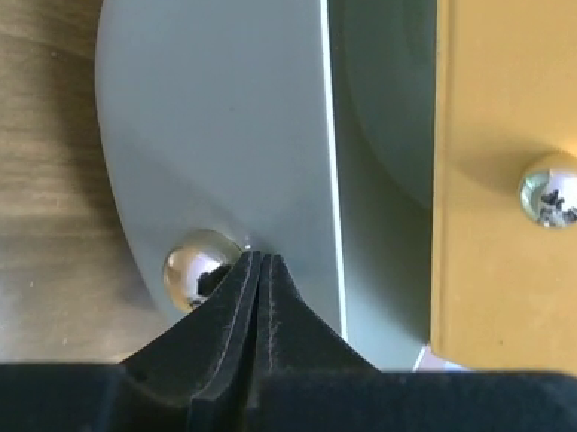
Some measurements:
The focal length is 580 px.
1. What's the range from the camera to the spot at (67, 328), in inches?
About 7.8 in from the camera.
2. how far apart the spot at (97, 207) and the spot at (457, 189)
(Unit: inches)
It comes to 4.9 in.
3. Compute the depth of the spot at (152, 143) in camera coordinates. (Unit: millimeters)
The camera is 158 mm from the spot at (152, 143).
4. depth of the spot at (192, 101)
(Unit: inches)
That's 5.6 in.
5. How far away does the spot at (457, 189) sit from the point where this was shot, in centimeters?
The spot at (457, 189) sits about 20.1 cm away.
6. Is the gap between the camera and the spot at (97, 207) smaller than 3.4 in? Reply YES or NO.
NO
